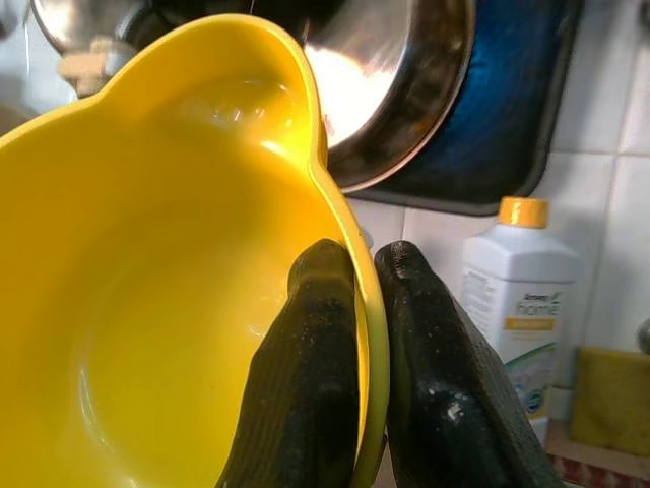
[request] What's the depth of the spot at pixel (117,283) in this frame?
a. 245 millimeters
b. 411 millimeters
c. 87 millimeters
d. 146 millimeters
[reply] d
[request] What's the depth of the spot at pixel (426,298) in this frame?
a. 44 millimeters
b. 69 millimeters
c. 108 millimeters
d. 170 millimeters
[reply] b
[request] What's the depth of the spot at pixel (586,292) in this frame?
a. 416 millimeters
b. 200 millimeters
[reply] a
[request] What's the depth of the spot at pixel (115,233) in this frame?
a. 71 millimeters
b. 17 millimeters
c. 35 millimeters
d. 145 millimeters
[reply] d
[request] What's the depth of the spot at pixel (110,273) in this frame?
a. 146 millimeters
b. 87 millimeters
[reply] a
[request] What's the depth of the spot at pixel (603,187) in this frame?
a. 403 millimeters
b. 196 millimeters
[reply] a
